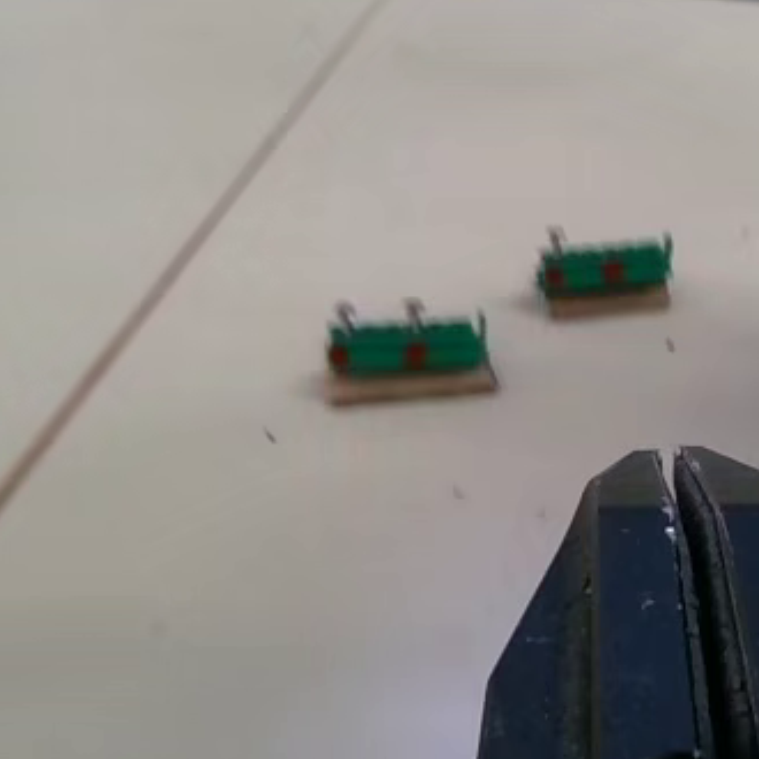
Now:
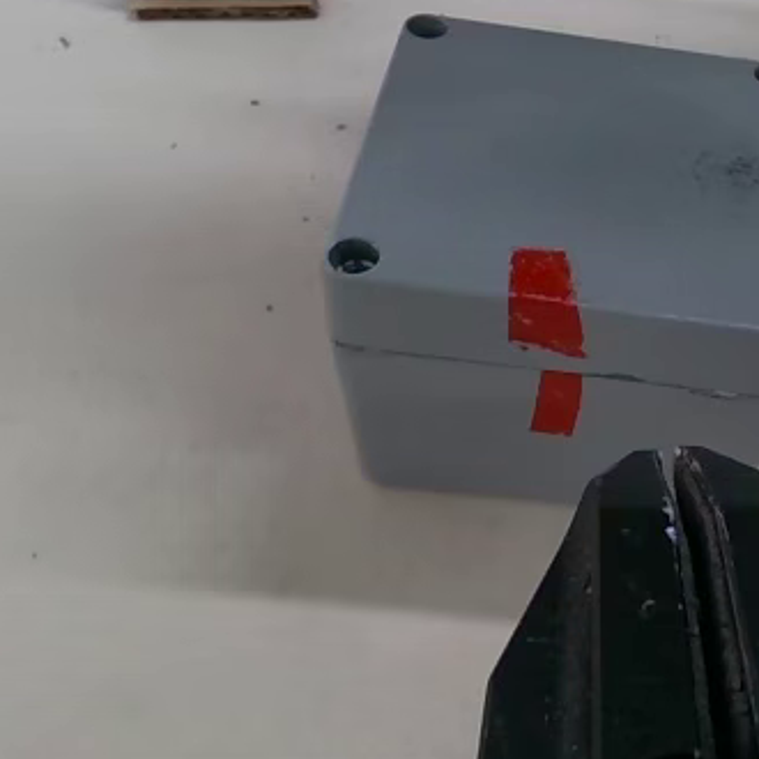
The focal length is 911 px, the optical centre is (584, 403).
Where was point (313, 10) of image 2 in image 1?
[492, 386]
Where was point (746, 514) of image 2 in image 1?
on the gripper
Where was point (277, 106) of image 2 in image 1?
[483, 498]
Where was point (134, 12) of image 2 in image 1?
[332, 401]
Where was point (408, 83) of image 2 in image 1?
hidden
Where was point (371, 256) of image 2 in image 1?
out of view
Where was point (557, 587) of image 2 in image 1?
on the gripper
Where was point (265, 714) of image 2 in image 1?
out of view
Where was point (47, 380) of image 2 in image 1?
out of view
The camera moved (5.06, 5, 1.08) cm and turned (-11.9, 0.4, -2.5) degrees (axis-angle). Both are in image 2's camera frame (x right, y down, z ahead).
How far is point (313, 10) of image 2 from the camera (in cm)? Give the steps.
Same point in image 1: (492, 386)
Lens distortion: small
Without the rotation = (492, 386) rotated by (11.9, -0.4, 2.5) degrees = (488, 189)
Disparity in y = 189 - 10 = 179 px
Pixels from centre = 189 - 403 = -214 px
Depth = (focal length · move down - pixels from centre · move ahead) / disparity = (911 · 5 - (-214) · 1.08) / 179 = (4555 - (-231.12)) / 179 = 4786.12 / 179 = 26.7 cm
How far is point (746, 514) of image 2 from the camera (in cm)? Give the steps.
Same point in image 1: it moves with the camera, so can't triangulate
Depth ≈ 7.7 cm
